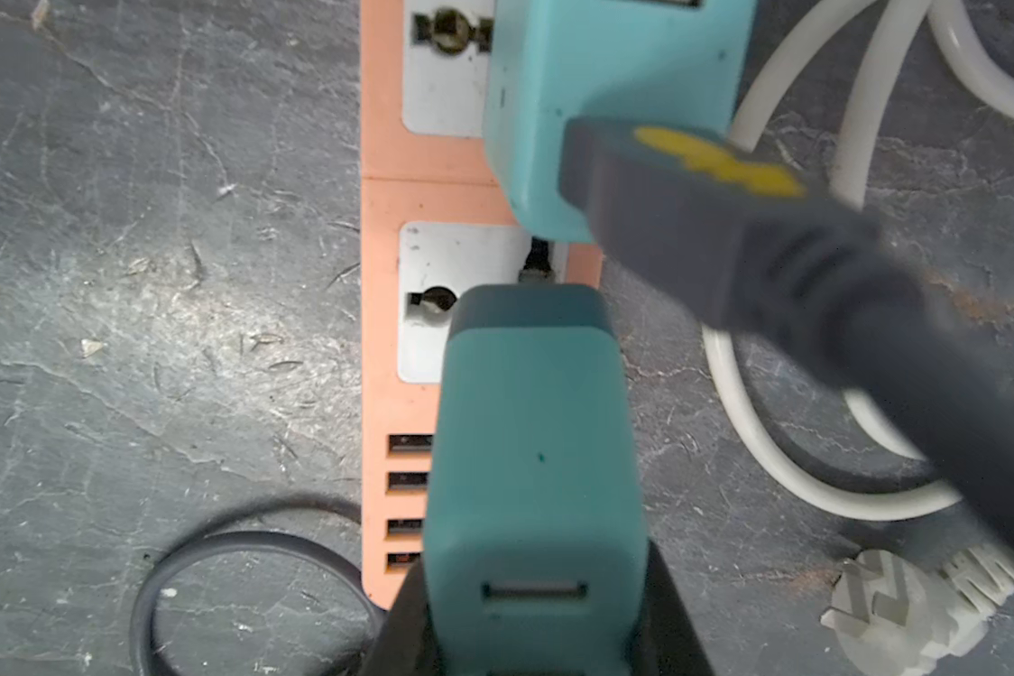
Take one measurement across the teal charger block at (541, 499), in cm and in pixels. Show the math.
Physical size: about 2.5 cm
Endpoints: (428, 499), (641, 499)
Apparent size = 641 - 428 = 213 px
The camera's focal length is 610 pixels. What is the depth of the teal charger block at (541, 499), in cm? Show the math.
Depth = focal length * physical size / apparent size = 610 * 2.5 / 213 = 7.2 cm
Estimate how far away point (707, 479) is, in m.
0.19
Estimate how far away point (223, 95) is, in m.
0.13
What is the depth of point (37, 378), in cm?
15.0
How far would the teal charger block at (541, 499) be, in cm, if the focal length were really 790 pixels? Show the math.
Depth = focal length * physical size / apparent size = 790 * 2.5 / 213 = 9.3 cm
